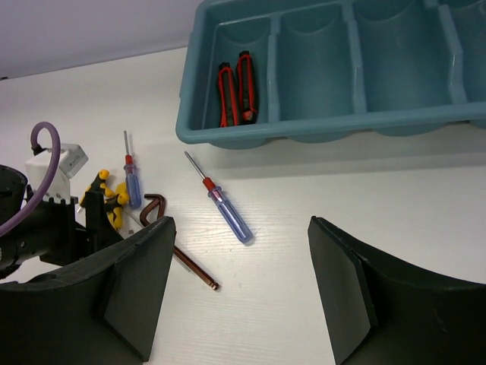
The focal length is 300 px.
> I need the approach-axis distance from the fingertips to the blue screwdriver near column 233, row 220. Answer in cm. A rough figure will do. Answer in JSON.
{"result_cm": 16}
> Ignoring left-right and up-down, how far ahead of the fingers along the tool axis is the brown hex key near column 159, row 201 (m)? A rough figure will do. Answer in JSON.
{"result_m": 0.21}
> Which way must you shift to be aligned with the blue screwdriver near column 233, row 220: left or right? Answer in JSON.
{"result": "left"}
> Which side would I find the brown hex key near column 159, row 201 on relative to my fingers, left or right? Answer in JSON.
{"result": "left"}
